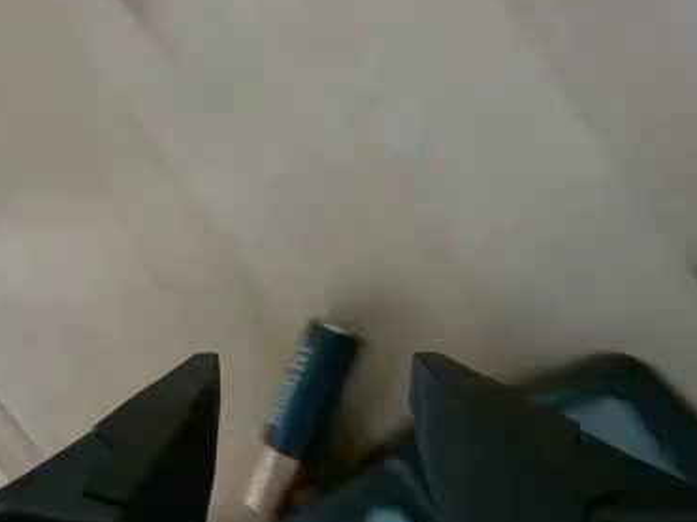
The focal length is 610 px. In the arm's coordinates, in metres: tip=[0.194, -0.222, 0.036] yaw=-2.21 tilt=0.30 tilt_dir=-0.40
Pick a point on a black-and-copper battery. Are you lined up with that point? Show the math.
Black-and-copper battery: pixel (321, 366)
Going straight down, the gripper lands at: (322, 339)
Gap right in the image: about 0.000 m
Gap up in the image: about -0.007 m
Image right, in the arm's axes = (cos(yaw), sin(yaw)) = (cos(-2.21), sin(-2.21)) = (-0.597, -0.803)
Image up, in the arm's axes = (-sin(yaw), cos(yaw)) = (0.803, -0.597)
Move = gap right * image right + gap up * image up = 0.000 * (-0.597, -0.803) + (-0.007) * (0.803, -0.597) = (-0.006, 0.004) m
Goal = tip + move = (0.194, -0.222) + (-0.006, 0.004) = (0.188, -0.218) m
Length of the move = sqrt((-0.006)^2 + 0.004^2) = 0.007 m
Lined up (within 0.02 m)? 0.007 < 0.02, so yes
